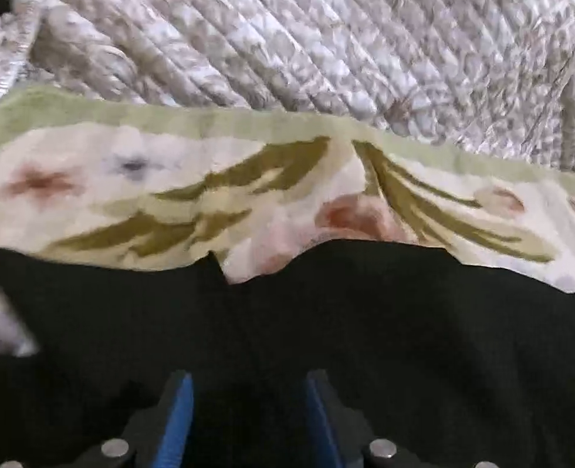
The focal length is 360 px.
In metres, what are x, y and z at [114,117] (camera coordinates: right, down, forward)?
(-0.171, -0.125, 0.324)

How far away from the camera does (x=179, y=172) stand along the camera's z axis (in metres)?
0.278

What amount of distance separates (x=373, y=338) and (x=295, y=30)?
0.365m

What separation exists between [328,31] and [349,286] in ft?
1.121

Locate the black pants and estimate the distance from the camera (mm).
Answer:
(310, 326), 180 mm

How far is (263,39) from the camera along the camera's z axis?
0.379 meters

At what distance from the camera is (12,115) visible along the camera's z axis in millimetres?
265

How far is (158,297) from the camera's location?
7.02 inches

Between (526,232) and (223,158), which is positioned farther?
(526,232)

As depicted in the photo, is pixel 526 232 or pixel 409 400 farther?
pixel 526 232

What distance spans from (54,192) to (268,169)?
0.577 ft

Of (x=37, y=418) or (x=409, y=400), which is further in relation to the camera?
(x=409, y=400)

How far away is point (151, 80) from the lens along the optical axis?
37.8 cm

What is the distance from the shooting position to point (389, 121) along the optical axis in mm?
465

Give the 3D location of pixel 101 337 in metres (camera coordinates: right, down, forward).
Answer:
(-0.087, 0.047, 0.148)

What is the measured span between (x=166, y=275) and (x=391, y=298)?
12.7 cm

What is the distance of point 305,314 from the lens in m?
0.186

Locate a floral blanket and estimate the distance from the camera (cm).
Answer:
[192,174], 28.0 cm

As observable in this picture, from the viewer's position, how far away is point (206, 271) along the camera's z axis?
0.203m
